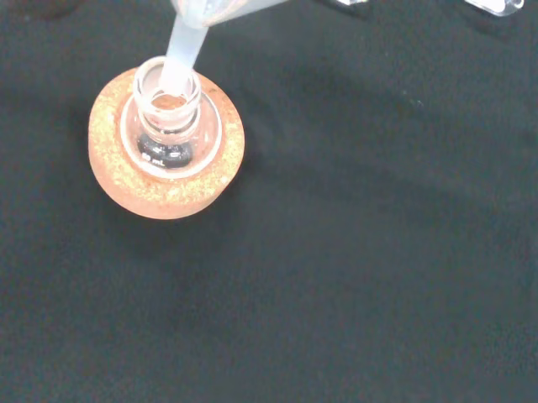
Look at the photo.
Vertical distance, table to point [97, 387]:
0.0 centimetres
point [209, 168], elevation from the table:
3.0 centimetres
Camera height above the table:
27.4 centimetres
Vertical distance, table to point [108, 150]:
2.9 centimetres
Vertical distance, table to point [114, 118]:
3.0 centimetres
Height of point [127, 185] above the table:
2.9 centimetres
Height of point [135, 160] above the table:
3.1 centimetres
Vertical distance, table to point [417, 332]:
0.0 centimetres
